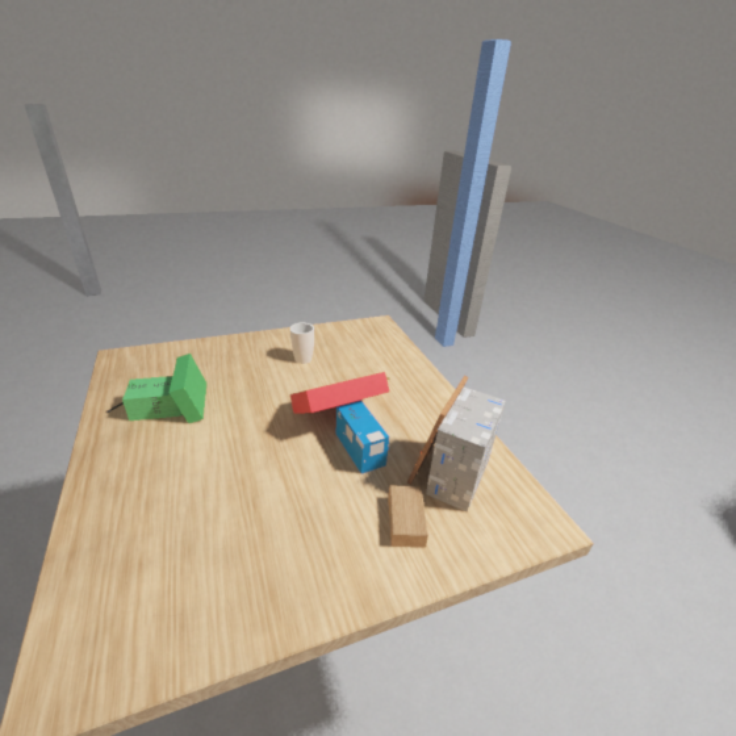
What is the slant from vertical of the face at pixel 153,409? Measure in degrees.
0
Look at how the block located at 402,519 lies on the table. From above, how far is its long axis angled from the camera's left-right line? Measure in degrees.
89
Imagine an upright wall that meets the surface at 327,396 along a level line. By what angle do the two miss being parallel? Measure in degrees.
38
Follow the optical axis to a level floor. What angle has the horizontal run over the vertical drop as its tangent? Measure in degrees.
57
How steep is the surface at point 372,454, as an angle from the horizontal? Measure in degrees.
90
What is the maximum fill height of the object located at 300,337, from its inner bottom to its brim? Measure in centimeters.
6.9
